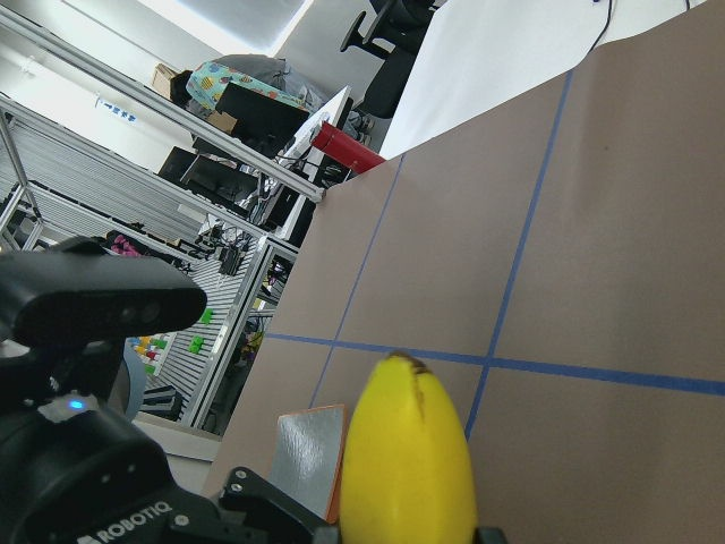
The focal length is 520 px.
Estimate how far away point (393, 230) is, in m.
0.925
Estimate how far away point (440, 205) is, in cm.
82.1
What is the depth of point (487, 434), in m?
0.533
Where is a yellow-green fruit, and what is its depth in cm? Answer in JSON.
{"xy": [406, 493], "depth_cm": 13.7}
